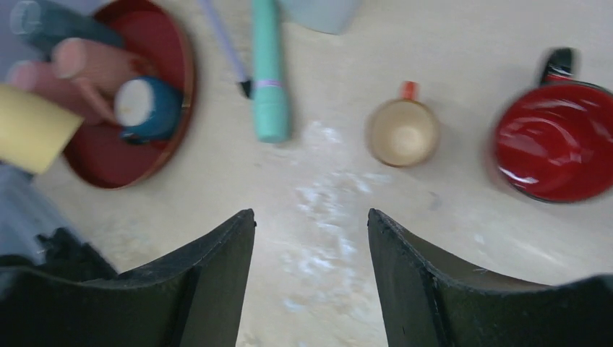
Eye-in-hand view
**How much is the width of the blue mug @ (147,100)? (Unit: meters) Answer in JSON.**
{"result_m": 0.09}

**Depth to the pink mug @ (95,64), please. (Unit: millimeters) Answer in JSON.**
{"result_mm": 404}

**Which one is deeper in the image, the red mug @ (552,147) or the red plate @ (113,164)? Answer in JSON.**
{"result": "red plate"}

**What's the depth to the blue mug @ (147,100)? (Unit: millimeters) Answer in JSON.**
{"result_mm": 397}

